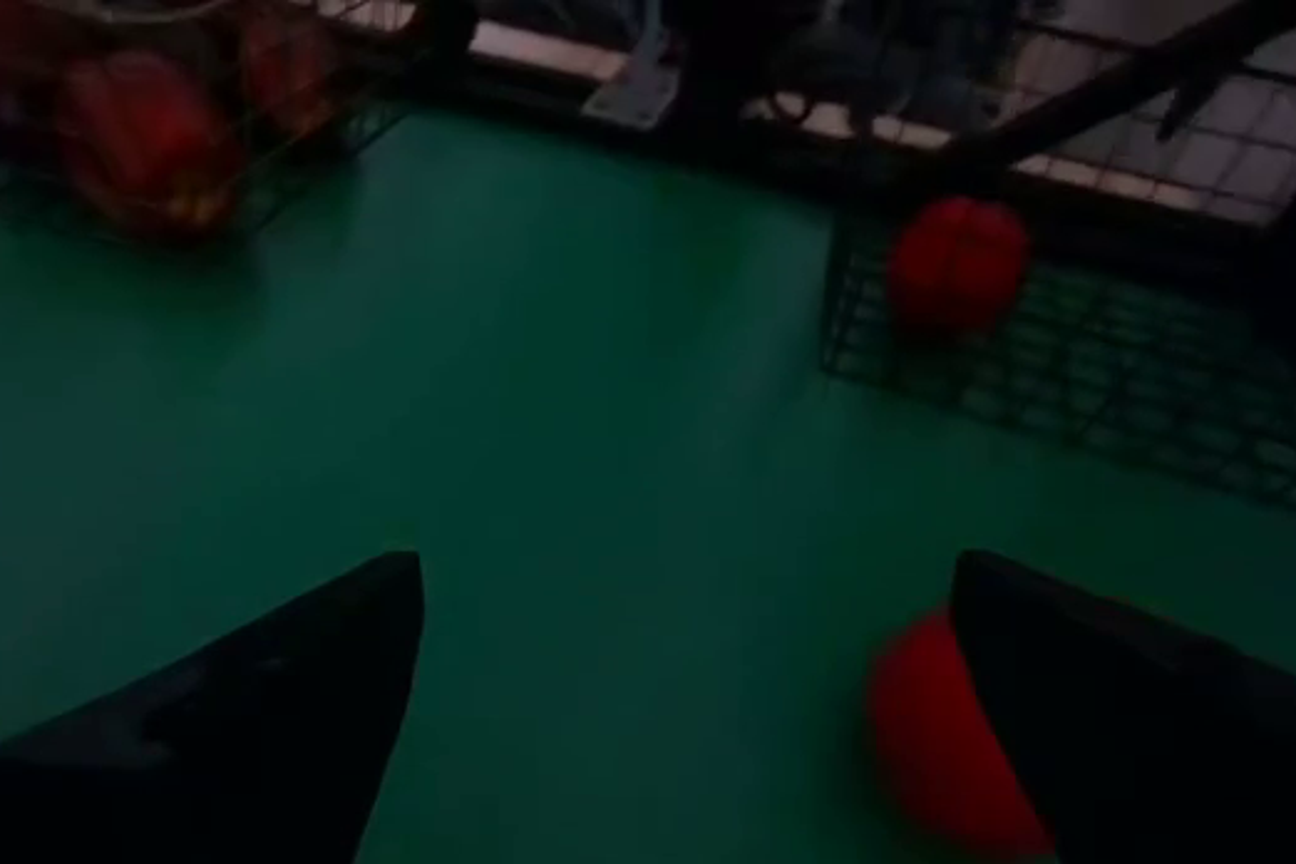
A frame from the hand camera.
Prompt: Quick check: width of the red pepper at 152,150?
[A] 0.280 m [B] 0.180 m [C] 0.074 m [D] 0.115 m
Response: [C] 0.074 m

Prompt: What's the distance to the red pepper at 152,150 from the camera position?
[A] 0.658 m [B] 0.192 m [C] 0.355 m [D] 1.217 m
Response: [C] 0.355 m

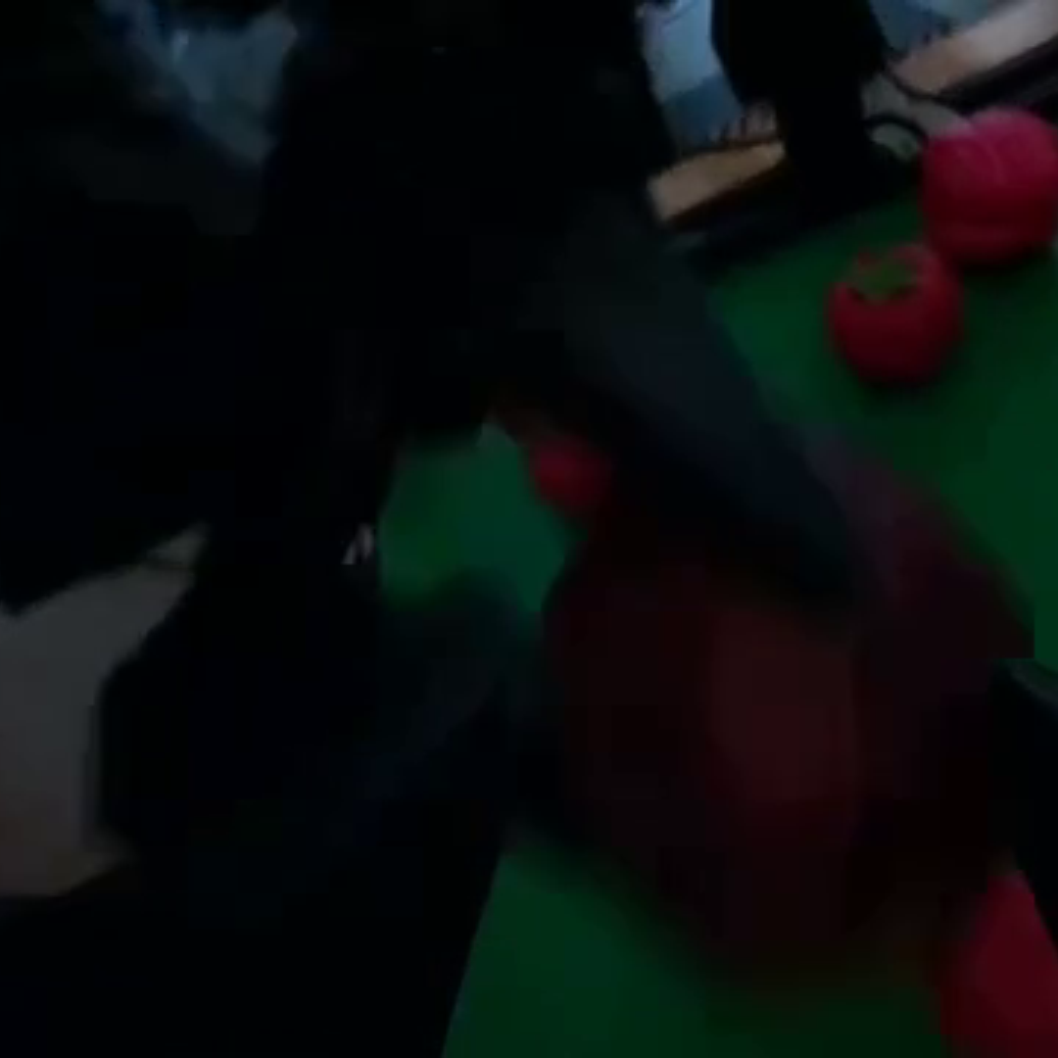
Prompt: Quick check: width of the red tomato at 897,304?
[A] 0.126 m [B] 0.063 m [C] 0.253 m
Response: [B] 0.063 m

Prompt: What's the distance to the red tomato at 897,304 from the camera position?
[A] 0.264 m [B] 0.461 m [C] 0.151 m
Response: [B] 0.461 m

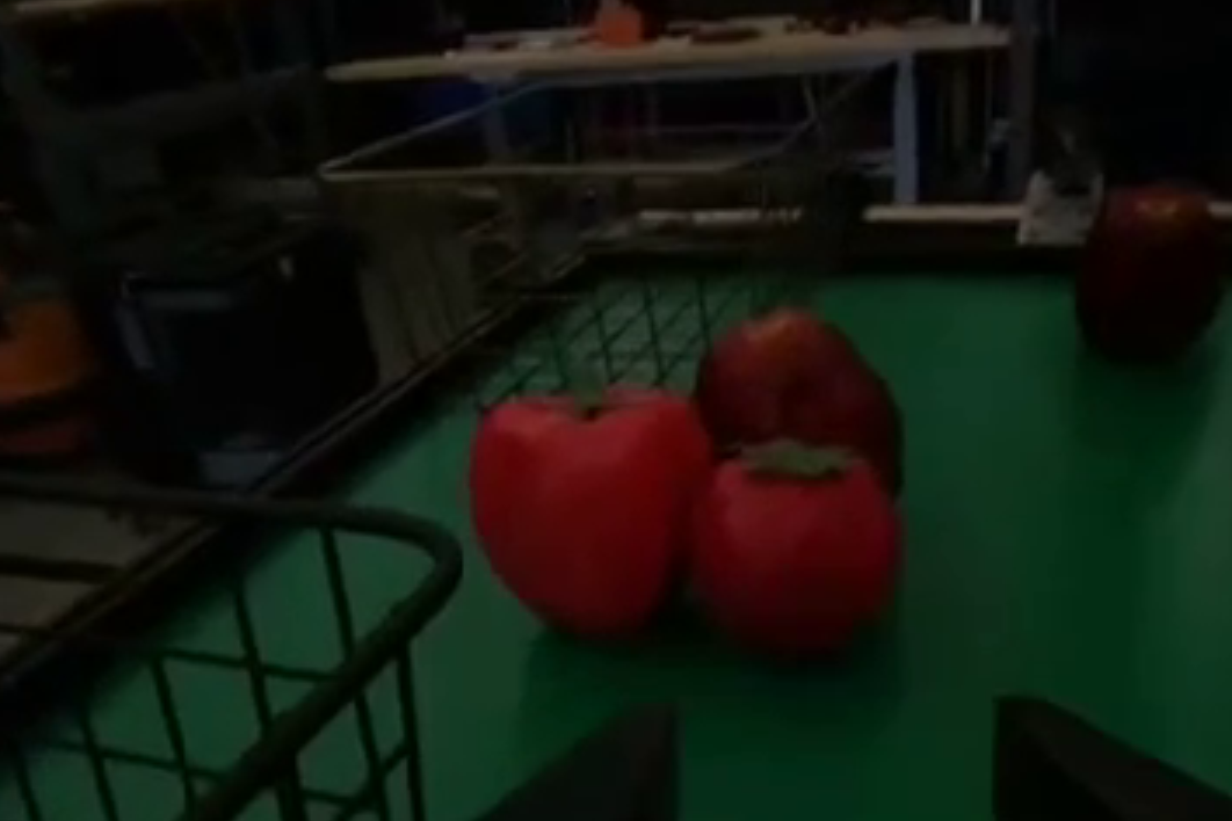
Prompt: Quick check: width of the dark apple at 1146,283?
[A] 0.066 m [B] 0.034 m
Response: [A] 0.066 m

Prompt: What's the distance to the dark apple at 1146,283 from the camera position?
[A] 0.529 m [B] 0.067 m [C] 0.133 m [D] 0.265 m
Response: [A] 0.529 m

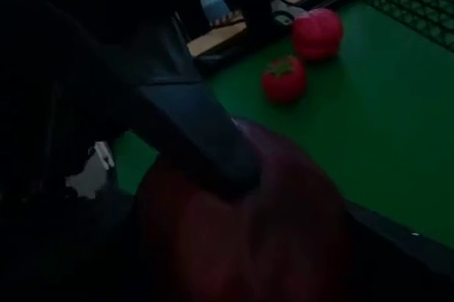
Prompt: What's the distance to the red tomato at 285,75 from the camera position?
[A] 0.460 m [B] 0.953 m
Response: [A] 0.460 m

